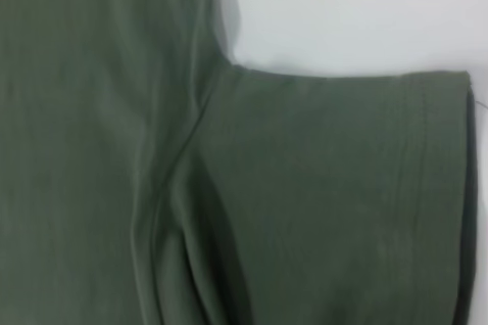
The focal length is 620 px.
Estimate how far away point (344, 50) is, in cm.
22.7
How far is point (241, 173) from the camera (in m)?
0.24
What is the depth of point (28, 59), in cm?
32.9
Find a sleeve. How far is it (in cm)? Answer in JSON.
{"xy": [321, 193], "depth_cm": 22.0}
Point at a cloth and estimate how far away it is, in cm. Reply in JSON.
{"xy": [129, 237], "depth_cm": 26.2}
